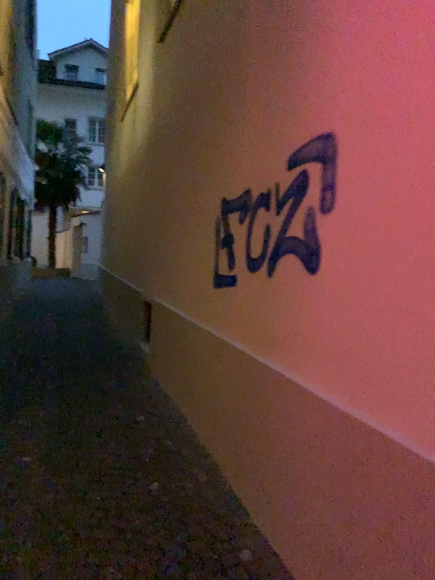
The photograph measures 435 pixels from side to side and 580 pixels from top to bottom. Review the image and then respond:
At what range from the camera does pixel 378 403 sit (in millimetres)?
1521

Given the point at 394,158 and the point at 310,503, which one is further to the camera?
the point at 310,503

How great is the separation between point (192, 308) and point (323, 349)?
6.19ft

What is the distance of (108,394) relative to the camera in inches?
165

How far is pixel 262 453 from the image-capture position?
7.51 feet

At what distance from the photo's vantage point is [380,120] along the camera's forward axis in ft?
5.12

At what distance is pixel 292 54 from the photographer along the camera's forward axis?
86.9 inches

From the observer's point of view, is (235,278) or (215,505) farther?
(235,278)

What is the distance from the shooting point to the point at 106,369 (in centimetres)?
491

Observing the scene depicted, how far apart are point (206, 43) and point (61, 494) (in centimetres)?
315

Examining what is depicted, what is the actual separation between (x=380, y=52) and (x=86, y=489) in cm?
248

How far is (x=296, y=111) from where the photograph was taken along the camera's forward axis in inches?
84.4

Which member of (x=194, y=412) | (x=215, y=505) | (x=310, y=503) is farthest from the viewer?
(x=194, y=412)

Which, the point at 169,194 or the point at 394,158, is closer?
the point at 394,158

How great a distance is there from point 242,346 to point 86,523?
116 centimetres

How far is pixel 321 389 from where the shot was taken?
1.86 meters

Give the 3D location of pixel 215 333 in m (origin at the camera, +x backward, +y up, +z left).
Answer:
(-3.04, -0.31, 0.01)

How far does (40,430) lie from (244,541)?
5.98 ft

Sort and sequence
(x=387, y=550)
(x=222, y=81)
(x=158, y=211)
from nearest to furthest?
(x=387, y=550) → (x=222, y=81) → (x=158, y=211)

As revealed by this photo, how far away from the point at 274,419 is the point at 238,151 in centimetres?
156

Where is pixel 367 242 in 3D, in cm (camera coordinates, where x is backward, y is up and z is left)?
(-162, 14, -51)

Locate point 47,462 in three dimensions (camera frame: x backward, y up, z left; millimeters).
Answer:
(-2926, -1084, 1026)

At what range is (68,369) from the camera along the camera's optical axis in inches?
191
